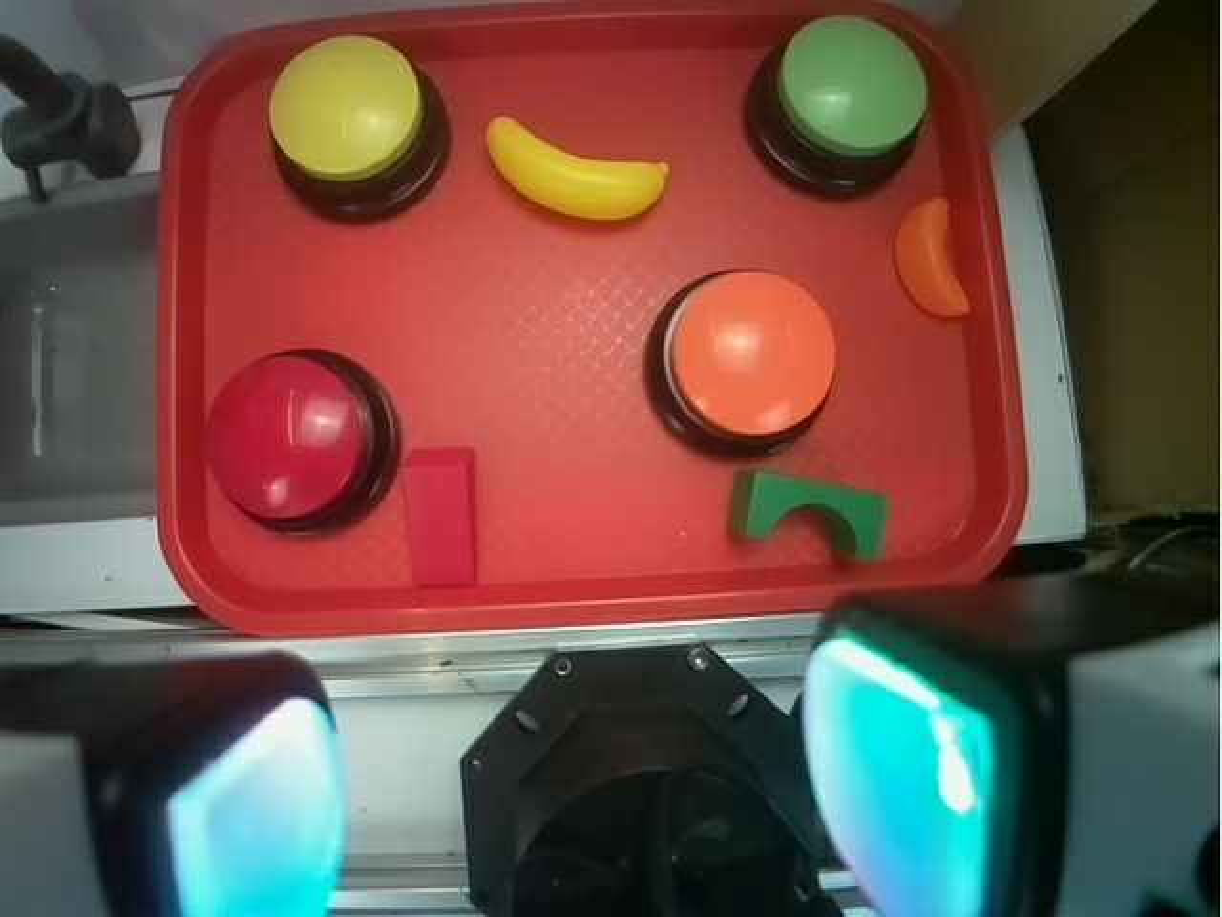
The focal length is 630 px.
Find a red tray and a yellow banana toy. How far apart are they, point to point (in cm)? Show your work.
Red tray: pixel (592, 574), depth ≈ 29.8 cm
Yellow banana toy: pixel (573, 176), depth ≈ 29.3 cm
Gap in the image plane ≈ 18.7 cm
Depth gap = 29.8 - 29.3 = 0.5 cm
Straight-line distance = sqrt(gap in the image plane^2 + depth gap^2) = sqrt(18.7^2 + 0.5^2) = 18.7 cm
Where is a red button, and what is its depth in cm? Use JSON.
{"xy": [285, 436], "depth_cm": 26.3}
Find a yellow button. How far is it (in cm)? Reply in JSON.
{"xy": [348, 109], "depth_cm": 27.6}
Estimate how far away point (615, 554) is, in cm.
29.9
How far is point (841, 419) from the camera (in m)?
0.305
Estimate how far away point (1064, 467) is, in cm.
31.8
